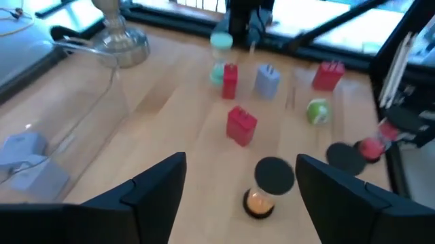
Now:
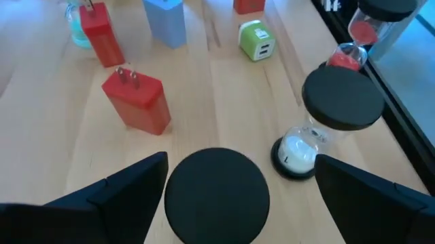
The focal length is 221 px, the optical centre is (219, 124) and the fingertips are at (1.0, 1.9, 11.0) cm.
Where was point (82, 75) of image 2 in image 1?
[209, 98]
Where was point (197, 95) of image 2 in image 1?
[270, 132]
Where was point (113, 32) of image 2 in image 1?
[237, 84]
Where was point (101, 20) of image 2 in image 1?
[234, 76]
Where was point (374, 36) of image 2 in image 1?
[395, 136]
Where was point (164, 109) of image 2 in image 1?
[252, 134]
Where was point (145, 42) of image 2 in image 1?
[249, 90]
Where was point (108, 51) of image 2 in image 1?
[229, 91]
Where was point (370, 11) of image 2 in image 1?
[391, 122]
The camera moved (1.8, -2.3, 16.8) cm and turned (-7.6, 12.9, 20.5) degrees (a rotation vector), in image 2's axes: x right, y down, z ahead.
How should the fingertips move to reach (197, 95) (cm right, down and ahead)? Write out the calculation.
Same point in image 1: (270, 132)
Lens distortion: small
Corrected for the turn = (270, 132) rotated by (7.6, -12.9, -20.5) degrees = (215, 94)
Parallax in x = 215 - 197 = 18 px
Pixels from centre = 215 - 219 = -4 px
Depth = (focal length · move right - pixels from centre · move ahead) / parallax = (221 · 1.8 - (-4) · 16.8) / 18 = (397.8 - (-67.2)) / 18 = 465 / 18 = 25.8 cm
Right of the camera = (x - centre x) · depth / focal length = (197 - 219) · 25.8 / 221 = -2.6 cm
Down from the camera = (y - centre y) · depth / focal length = (95 - 124) · 25.8 / 221 = -3.4 cm
Offset = (right, down, depth) - fingertips = (-2.6, -3.4, 25.8) - (1.0, 1.9, 11.0) = (-3.6, -5.3, 14.8) cm
If I closed now, would that point be between the fingertips? no
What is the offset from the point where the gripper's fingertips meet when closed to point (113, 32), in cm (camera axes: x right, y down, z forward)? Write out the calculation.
Same point in image 1: (237, 84)
Lens distortion: small
Corrected for the turn = (237, 84) rotated by (7.6, -12.9, -20.5) degrees = (166, 58)
Parallax in x = 166 - 113 = 53 px
Pixels from centre = 166 - 219 = -53 px
Depth = (focal length · move right - pixels from centre · move ahead) / parallax = (221 · 1.8 - (-53) · 16.8) / 53 = (397.8 - (-890.4)) / 53 = 1288.2 / 53 = 24.3 cm
Right of the camera ≈ -11.8 cm
Down from the camera ≈ -10.2 cm
Offset = (right, down, depth) - fingertips = (-11.8, -10.2, 24.3) - (1.0, 1.9, 11.0) = (-12.8, -12.1, 13.3) cm
If I closed now, would that point be between the fingertips? no
